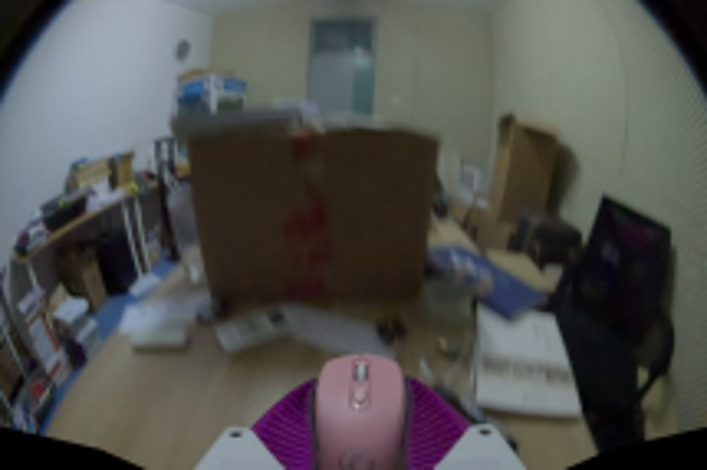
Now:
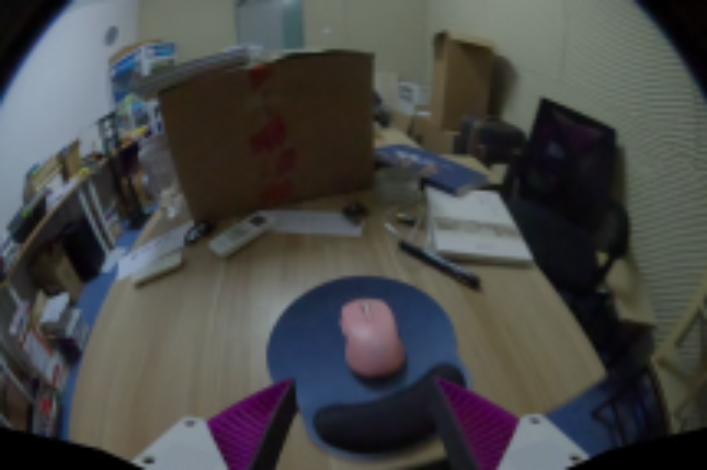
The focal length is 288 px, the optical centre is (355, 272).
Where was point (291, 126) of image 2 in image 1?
[332, 215]
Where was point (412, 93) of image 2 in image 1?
[473, 179]
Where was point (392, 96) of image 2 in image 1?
[453, 182]
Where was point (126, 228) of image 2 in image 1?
[165, 257]
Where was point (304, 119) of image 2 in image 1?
[349, 209]
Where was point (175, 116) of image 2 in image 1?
[204, 174]
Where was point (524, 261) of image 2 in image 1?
[572, 416]
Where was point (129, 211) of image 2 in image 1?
[171, 243]
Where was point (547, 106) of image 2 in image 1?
[607, 206]
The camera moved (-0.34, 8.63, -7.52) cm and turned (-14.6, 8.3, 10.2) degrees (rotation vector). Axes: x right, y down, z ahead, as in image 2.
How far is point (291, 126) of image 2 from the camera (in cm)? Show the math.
Same point in image 1: (332, 215)
Lens distortion: too large to triangulate
Depth by eye ≈ 48.3 cm
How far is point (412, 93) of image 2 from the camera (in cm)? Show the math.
Same point in image 1: (473, 179)
Lens distortion: too large to triangulate
Depth by eye ≈ 273.6 cm
